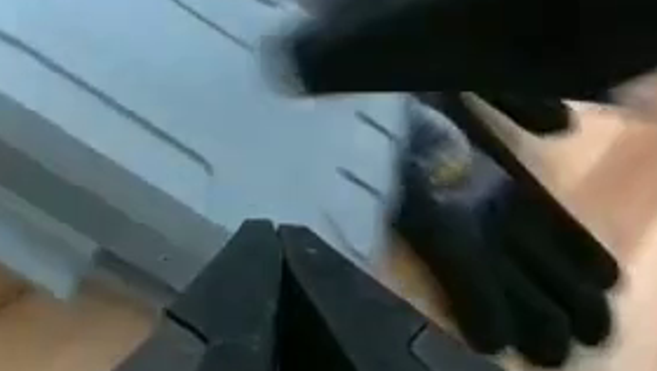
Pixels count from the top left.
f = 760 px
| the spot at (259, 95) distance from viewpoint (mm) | 244 |
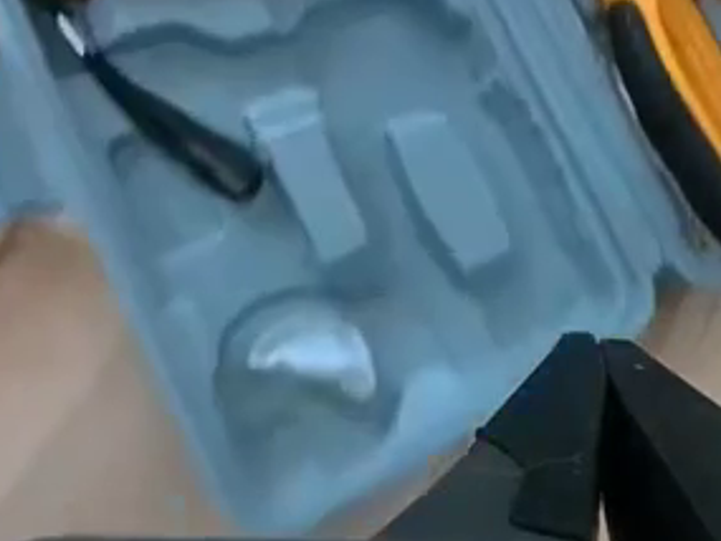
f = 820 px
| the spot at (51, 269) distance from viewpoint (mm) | 223 |
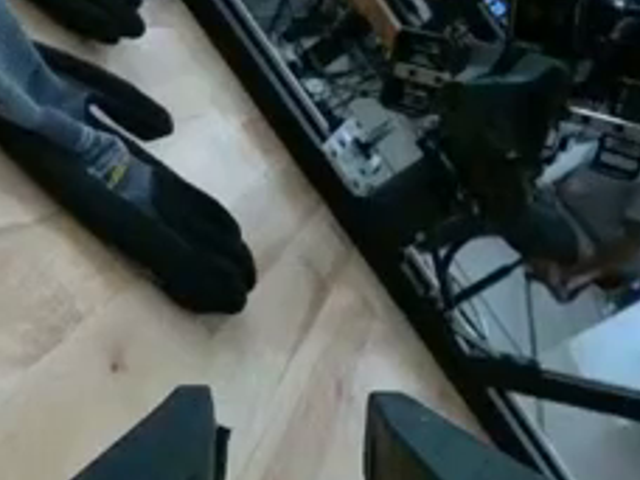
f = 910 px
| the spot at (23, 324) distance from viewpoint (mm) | 324 |
